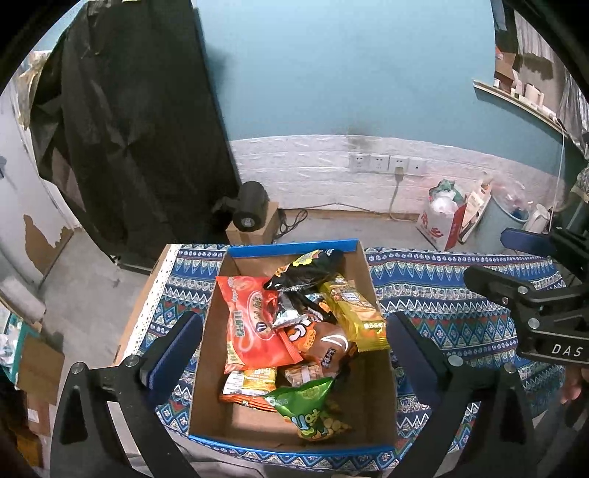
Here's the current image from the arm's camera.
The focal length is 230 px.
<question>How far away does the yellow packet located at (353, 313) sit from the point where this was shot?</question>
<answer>215 millimetres</answer>
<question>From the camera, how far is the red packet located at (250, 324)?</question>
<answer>268 millimetres</answer>
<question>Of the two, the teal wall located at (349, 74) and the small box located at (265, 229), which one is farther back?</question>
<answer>the small box</answer>
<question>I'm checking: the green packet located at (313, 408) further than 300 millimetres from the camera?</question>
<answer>no</answer>
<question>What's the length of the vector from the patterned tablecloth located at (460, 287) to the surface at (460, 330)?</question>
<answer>97 millimetres</answer>
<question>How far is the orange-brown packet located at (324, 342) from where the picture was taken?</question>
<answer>241 millimetres</answer>
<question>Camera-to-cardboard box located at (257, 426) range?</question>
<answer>250 millimetres</answer>
